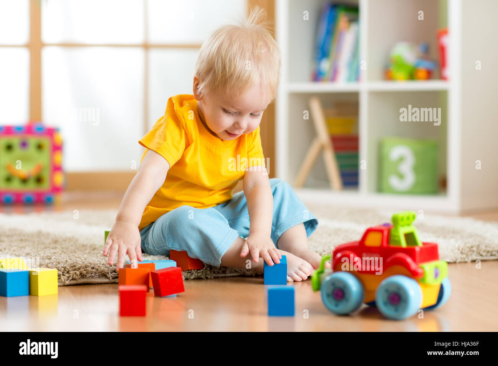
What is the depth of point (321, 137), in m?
2.572
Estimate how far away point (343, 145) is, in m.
2.615
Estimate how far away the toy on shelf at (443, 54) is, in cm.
228.7
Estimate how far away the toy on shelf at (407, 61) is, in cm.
232.4
